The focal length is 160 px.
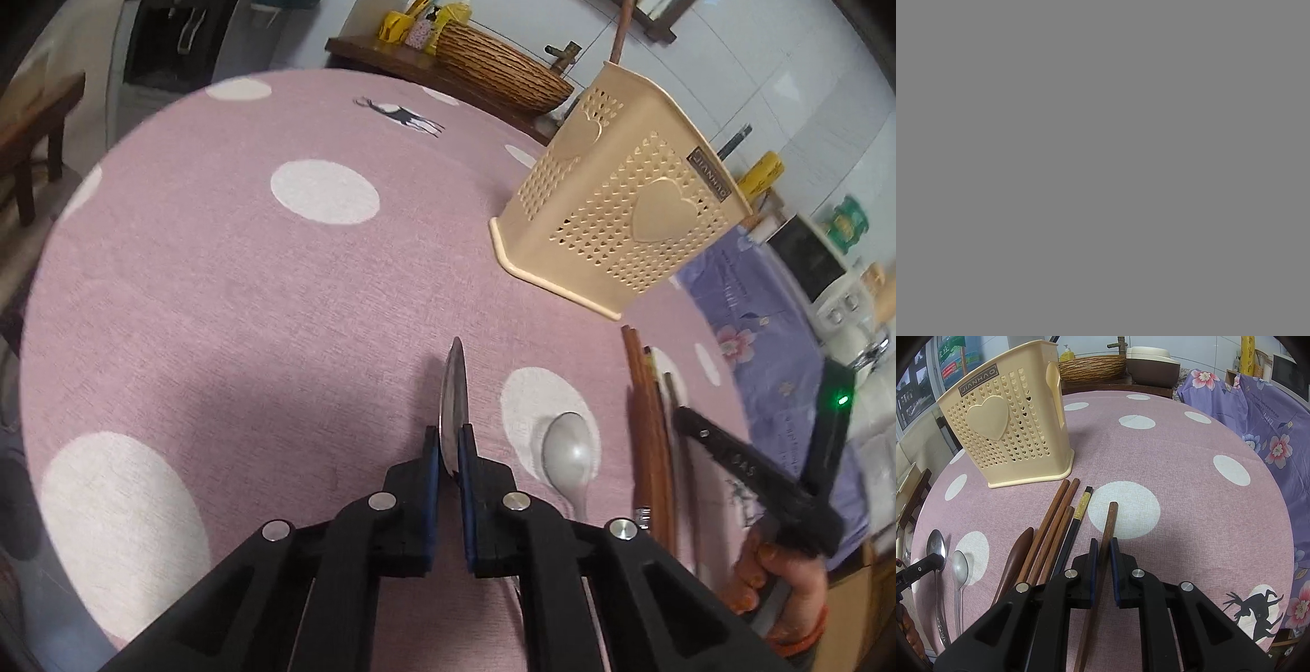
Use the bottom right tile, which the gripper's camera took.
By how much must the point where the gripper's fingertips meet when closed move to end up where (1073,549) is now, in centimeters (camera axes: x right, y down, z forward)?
(-2.7, 0.3, 0.1)

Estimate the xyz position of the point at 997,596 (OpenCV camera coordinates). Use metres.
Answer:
(-0.090, 0.081, 0.096)

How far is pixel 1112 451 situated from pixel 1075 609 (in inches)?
7.50

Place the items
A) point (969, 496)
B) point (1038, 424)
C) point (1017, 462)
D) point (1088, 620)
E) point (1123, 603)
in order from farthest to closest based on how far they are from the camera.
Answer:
point (969, 496), point (1017, 462), point (1038, 424), point (1088, 620), point (1123, 603)

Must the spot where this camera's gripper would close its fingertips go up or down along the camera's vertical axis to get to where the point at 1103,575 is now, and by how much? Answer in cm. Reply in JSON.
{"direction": "down", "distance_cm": 2.0}

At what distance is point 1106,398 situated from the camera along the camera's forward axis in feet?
1.27

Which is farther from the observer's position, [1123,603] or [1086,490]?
[1086,490]

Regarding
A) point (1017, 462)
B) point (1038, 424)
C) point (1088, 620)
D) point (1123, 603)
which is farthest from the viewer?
point (1017, 462)

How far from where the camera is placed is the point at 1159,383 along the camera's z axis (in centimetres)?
48.8

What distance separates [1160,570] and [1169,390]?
695mm

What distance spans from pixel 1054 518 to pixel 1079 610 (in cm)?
8.5

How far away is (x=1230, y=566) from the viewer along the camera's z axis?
0.338ft

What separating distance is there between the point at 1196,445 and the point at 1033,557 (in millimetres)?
271

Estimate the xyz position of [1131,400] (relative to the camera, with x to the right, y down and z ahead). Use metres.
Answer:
(0.078, -0.281, 0.365)

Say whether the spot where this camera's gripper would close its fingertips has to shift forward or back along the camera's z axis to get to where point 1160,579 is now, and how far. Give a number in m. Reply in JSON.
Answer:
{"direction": "back", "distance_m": 0.020}

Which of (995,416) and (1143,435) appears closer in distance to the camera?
(995,416)

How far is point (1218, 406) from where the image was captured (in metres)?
0.44

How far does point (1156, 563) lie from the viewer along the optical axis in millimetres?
117

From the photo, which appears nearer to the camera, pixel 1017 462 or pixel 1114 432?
pixel 1017 462

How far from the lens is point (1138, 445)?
217mm

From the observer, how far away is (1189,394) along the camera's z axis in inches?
18.59

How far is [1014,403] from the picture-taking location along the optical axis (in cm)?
10.4

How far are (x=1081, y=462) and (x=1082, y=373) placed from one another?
642 millimetres

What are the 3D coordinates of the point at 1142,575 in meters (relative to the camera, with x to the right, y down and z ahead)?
(0.021, 0.038, 0.076)

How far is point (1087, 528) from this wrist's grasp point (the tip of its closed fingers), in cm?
2.5

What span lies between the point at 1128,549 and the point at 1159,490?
7.5cm

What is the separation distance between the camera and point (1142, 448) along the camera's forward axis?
21.3 centimetres
